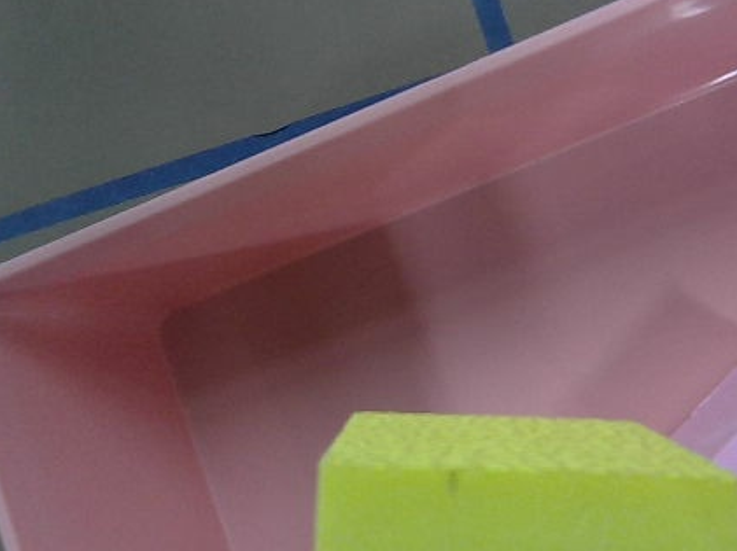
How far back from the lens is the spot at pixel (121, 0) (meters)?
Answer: Depth: 0.339 m.
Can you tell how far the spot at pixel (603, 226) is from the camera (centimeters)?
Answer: It's 28.8 cm away.
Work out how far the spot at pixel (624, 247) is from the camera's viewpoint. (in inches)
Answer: 11.2 in from the camera.
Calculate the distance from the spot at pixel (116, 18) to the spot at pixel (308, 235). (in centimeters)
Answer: About 13.5 cm apart.
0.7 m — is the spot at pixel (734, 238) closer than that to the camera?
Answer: yes
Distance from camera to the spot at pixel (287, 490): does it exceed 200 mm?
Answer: yes
